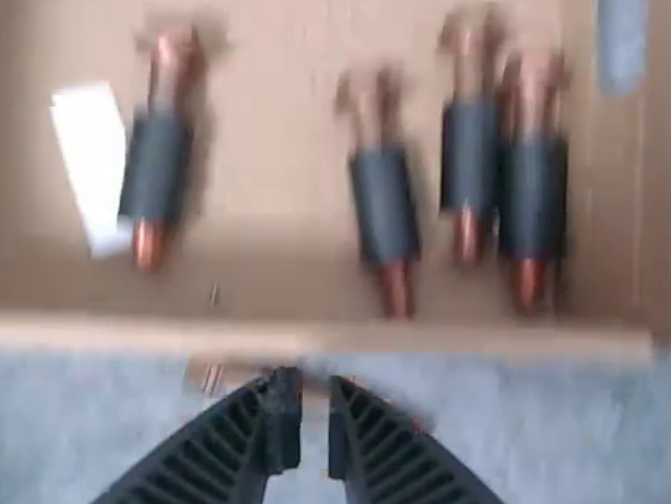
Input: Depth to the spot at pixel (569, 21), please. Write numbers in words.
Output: Twenty-one centimetres
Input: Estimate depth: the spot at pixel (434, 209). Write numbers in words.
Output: Twenty-one centimetres
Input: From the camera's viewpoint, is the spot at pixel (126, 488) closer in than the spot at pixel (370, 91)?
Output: Yes
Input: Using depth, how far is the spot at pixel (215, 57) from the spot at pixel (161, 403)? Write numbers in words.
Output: Eleven centimetres
